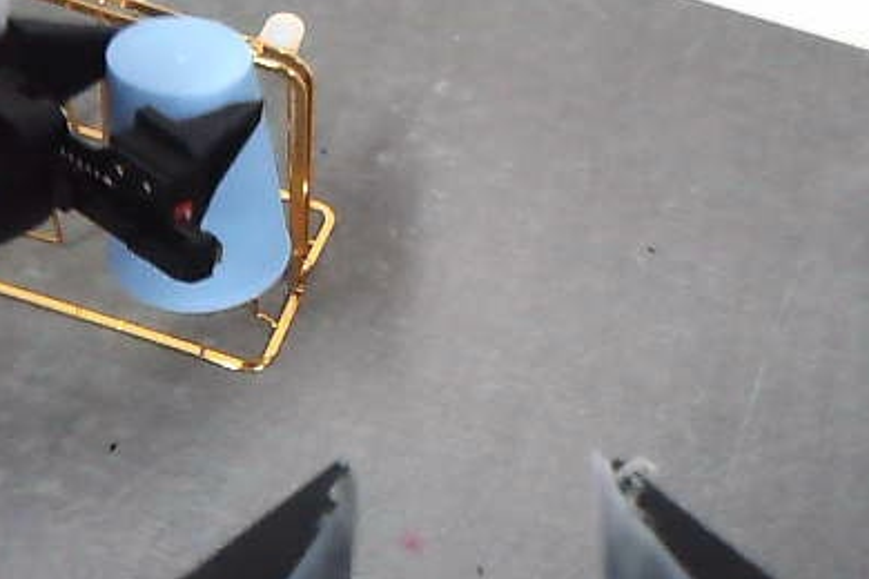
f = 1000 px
Query: Ignoring left-right and up-down, how far ahead of the fingers along the gripper's axis is the rack at x=243, y=359 in inches? Round it. Leave out the unit.
Result: 15
Query: Relative to the gripper, how far over to the left or right is the rack at x=243, y=359 in inches? Round it. Leave out the unit. Positive means left.
Result: 5
